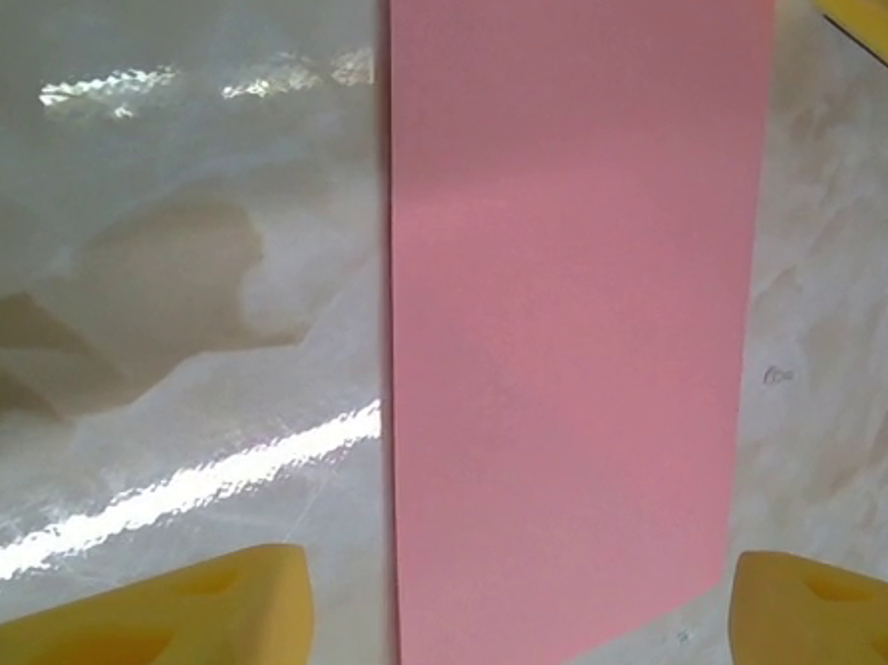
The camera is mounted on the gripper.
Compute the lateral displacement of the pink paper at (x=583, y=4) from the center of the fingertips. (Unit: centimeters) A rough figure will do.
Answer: Right 1 centimeter
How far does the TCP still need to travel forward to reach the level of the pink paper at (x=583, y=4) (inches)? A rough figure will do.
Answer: 3 inches
